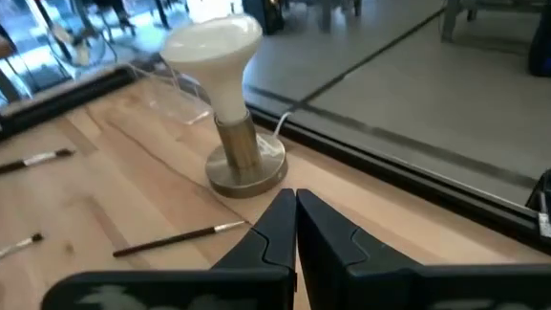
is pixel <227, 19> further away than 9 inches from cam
yes

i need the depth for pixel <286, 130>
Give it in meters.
Estimated at 0.418 meters.

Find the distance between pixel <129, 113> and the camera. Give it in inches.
I'd estimate 21.8 inches.

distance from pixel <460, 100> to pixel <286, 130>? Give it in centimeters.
That's roughly 183.4 centimeters.

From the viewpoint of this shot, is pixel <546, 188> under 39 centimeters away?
yes

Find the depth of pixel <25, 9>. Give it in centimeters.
308.3 centimeters.

